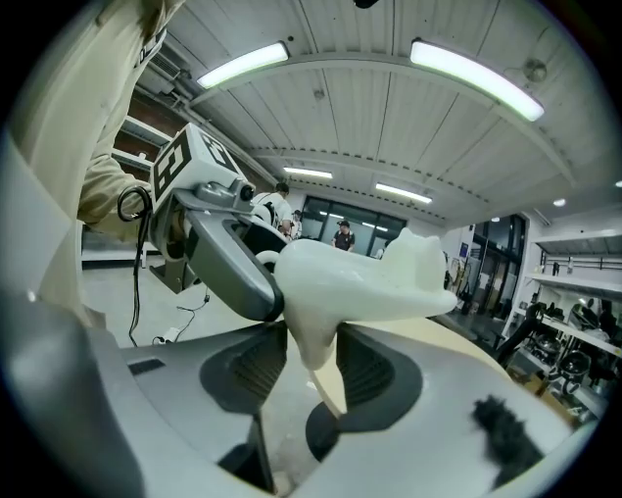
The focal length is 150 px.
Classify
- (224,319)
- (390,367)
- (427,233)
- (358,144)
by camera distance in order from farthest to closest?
1. (427,233)
2. (358,144)
3. (224,319)
4. (390,367)

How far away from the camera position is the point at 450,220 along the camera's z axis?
11.410 ft

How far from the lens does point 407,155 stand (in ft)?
6.671

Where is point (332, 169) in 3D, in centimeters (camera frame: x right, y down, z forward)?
(54.3, -203.2, 346.8)

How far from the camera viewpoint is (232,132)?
2668 mm

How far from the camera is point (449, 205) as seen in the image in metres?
2.828

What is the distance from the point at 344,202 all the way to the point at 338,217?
1.721 feet

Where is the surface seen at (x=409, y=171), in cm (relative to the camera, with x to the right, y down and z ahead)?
(191.1, -151.4, 234.7)

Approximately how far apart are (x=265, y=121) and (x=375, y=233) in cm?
424.2

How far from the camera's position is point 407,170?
235.9 cm

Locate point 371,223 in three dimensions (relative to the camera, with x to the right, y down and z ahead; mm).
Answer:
(1986, -852, 4593)

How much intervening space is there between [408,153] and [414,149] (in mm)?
150

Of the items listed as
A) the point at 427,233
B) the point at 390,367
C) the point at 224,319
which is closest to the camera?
the point at 390,367

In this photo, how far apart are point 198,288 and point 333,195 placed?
4.377 m

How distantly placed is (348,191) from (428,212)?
2613 mm

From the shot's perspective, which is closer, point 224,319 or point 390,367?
point 390,367

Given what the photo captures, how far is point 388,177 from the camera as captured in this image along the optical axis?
298.4 cm

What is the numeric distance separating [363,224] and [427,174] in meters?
2.555

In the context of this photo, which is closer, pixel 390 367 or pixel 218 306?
pixel 390 367

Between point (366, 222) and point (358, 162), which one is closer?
point (358, 162)

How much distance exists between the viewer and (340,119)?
5.867 ft

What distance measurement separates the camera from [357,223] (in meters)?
4.721

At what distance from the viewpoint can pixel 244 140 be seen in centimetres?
295.8
